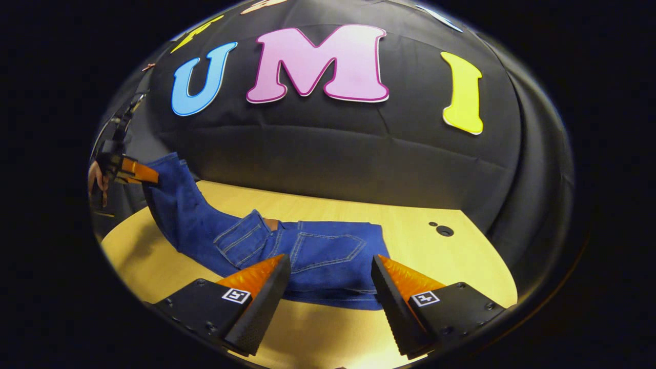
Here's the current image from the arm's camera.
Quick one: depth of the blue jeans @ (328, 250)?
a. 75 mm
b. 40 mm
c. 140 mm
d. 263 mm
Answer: d
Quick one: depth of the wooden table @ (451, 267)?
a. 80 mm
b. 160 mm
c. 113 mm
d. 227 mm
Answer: d
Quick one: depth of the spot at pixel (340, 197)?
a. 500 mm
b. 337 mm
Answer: a
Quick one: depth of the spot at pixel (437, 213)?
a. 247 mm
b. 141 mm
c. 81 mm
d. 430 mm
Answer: d
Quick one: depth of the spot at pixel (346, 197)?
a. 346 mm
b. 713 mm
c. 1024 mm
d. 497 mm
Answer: d
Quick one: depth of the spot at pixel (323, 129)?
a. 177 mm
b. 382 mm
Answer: b
